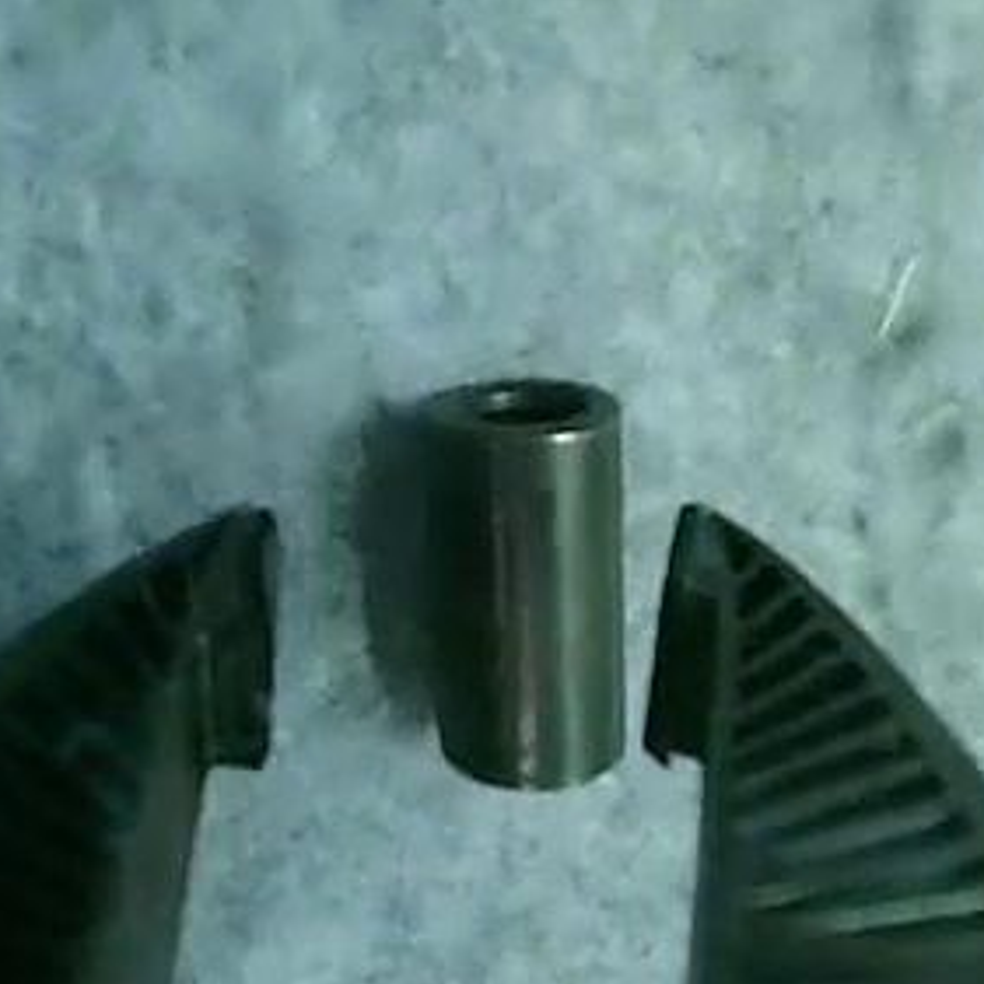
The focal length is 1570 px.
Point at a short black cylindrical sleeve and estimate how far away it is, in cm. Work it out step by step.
Position in the image: (534, 586)
Opposite edges: (520, 379), (528, 789)
Span in pixels = sqrt((528 - 520)^2 + (789 - 379)^2) = 410 px
Real span: about 3.8 cm
Depth = focal length * real span / span in pixels = 1570 * 3.8 / 410 = 14.6 cm
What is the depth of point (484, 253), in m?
0.153
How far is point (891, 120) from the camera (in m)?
0.163
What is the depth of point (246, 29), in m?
0.144
